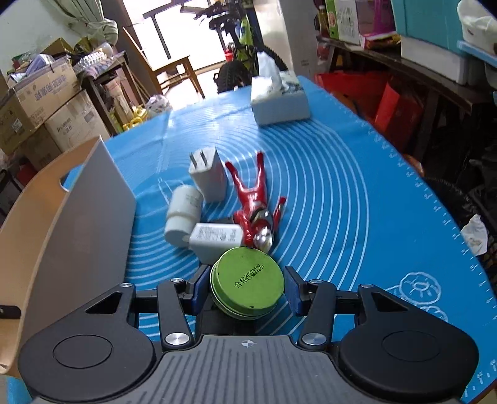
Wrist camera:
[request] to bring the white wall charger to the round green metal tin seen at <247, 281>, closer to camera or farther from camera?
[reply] closer
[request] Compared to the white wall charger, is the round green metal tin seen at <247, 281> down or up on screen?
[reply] down
